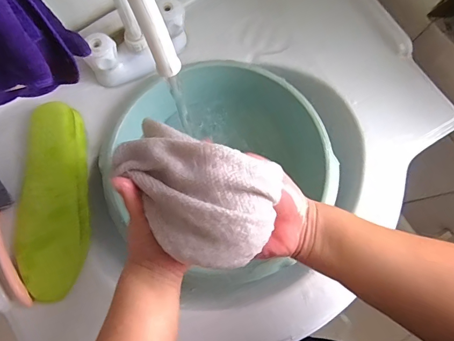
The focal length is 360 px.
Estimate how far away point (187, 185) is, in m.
0.29
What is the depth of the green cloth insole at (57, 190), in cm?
45.5
